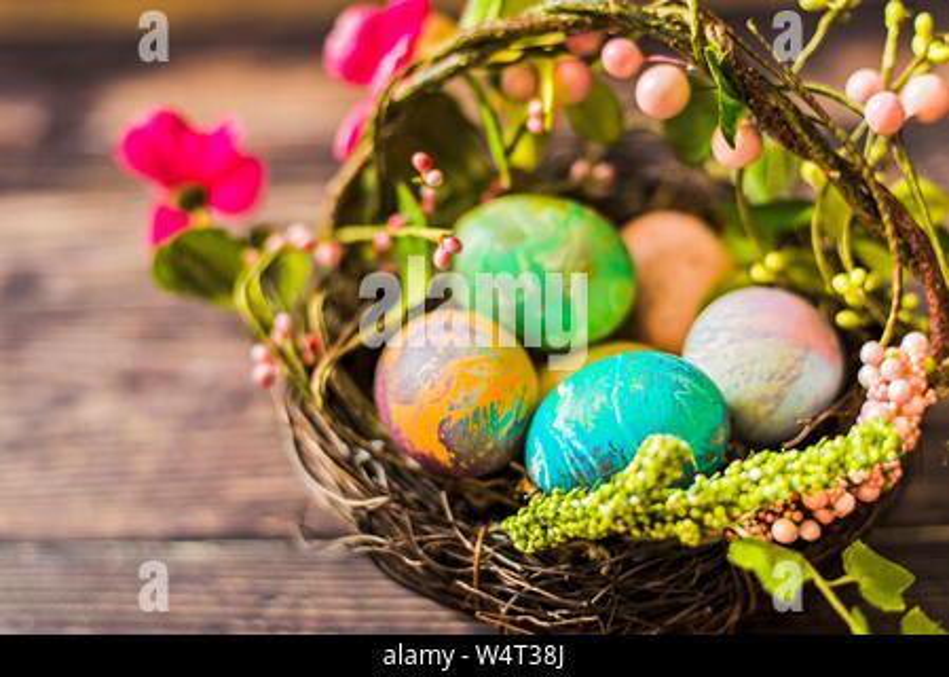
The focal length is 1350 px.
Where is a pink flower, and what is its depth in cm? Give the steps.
Pixel: (191, 170)
Edge pixels: (121, 142), (258, 197)
Apparent span = √((258 − 121)² + (197 − 142)²) = 148 px
Real span ≈ 4.8 cm
Distance = focal length × real span / apparent span = 1350 × 4.8 / 148 = 43.8 cm
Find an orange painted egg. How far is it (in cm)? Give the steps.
Pixel: (457, 392)
Edge pixels: (413, 320), (501, 466)
Apparent span = √((501 − 413)² + (466 − 320)²) = 170 px
Real span ≈ 4.8 cm
Distance = focal length × real span / apparent span = 1350 × 4.8 / 170 = 38.1 cm
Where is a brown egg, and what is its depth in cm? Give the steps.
Pixel: (671, 273)
Edge pixels: (662, 350), (679, 212)
Apparent span = √((679 − 662)² + (350 − 212)²) = 139 px
Real span ≈ 4.3 cm
Distance = focal length × real span / apparent span = 1350 × 4.3 / 139 = 41.8 cm
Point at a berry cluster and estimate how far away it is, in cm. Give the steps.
Pixel: (704, 496)
Edge pixels: (506, 529), (899, 449)
Apparent span = √((899 − 506)² + (529 − 449)²) = 401 px
Real span ≈ 9.4 cm
Distance = focal length × real span / apparent span = 1350 × 9.4 / 401 = 31.6 cm
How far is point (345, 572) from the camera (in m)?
0.420
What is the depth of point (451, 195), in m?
0.434
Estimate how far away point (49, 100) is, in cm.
58.6
